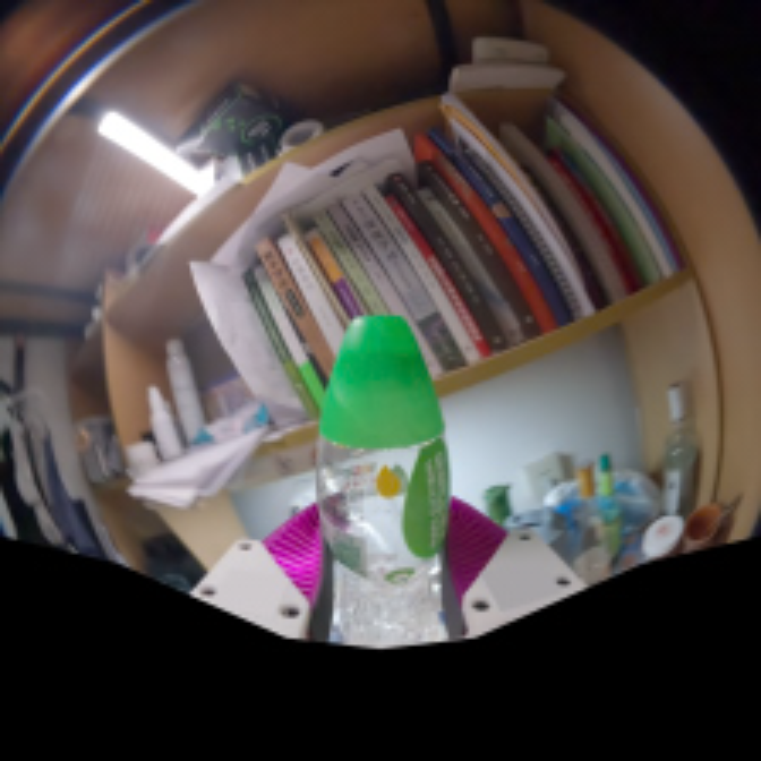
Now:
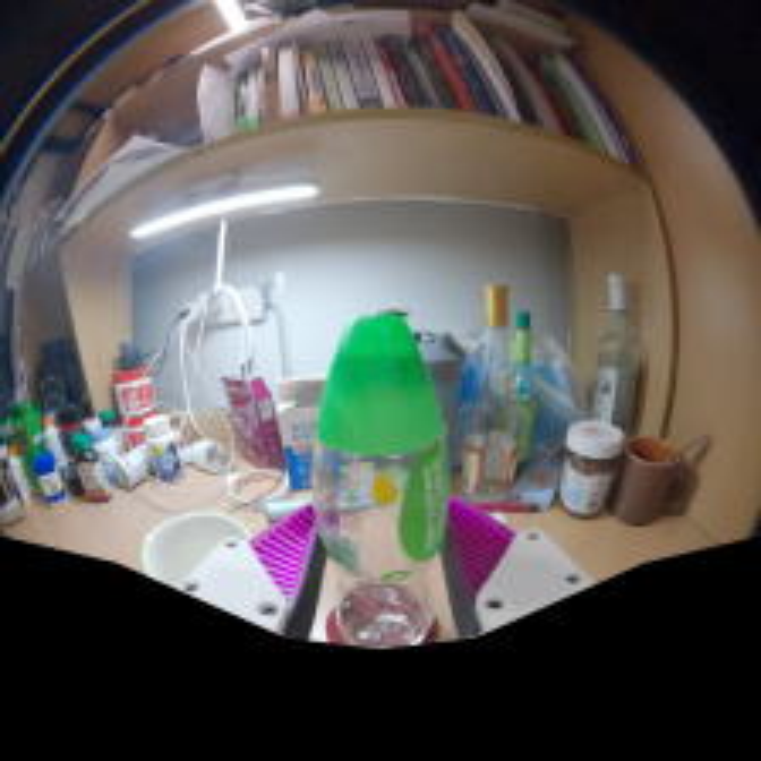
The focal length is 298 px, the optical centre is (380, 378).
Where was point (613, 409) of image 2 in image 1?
[677, 499]
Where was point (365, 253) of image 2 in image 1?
[446, 411]
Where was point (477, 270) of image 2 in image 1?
[549, 389]
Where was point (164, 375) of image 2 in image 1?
hidden
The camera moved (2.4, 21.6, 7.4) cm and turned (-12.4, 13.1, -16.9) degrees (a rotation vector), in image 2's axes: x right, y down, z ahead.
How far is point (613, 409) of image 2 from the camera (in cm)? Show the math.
Same point in image 1: (677, 499)
Lens distortion: too large to triangulate
Depth by eye ~ 32.5 cm
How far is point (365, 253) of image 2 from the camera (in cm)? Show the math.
Same point in image 1: (446, 411)
Lens distortion: too large to triangulate
Depth by eye ~ 59.4 cm
